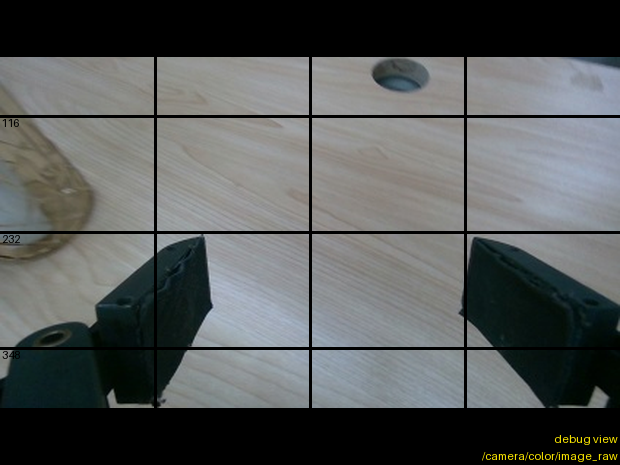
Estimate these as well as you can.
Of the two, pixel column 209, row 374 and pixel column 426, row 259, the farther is pixel column 426, row 259.
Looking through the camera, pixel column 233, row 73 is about 28.1 cm away.
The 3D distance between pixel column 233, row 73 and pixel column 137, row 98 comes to 8.3 cm.
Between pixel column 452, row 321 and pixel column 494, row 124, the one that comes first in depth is pixel column 452, row 321.
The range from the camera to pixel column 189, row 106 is 26.0 cm.
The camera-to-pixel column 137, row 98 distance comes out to 26.6 cm.
